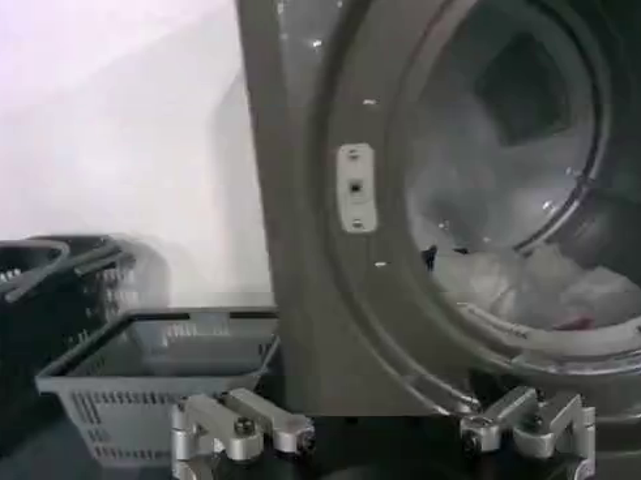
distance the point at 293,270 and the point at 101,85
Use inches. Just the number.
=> 5.4
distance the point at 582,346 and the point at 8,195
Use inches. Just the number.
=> 7.7
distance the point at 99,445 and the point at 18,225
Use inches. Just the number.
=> 4.0
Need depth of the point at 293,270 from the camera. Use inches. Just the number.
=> 2.2
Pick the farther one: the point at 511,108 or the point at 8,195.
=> point at 8,195
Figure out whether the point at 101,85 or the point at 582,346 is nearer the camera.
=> point at 582,346
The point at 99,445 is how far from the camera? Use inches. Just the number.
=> 4.7
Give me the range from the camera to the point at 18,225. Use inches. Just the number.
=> 6.9
